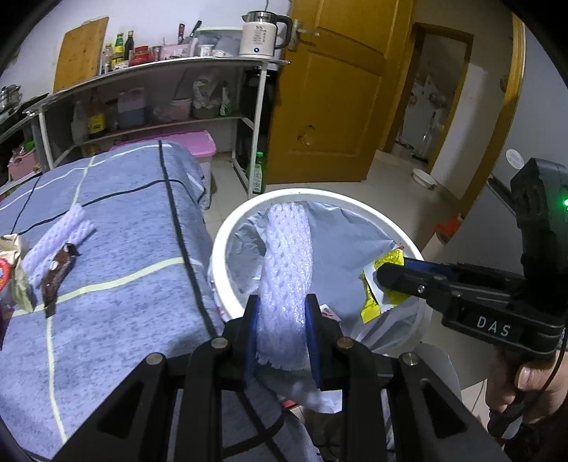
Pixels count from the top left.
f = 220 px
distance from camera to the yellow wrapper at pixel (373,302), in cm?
15.1 cm or so.
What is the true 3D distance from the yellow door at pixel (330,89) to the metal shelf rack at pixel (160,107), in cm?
Just about 91.1 cm.
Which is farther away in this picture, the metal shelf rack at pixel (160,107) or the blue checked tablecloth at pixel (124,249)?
Looks like the metal shelf rack.
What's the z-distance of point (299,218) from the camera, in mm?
Point (299,218) sits about 153 mm away.
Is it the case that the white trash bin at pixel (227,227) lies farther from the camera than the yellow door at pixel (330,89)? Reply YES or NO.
NO
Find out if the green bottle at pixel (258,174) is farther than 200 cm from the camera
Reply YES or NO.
NO
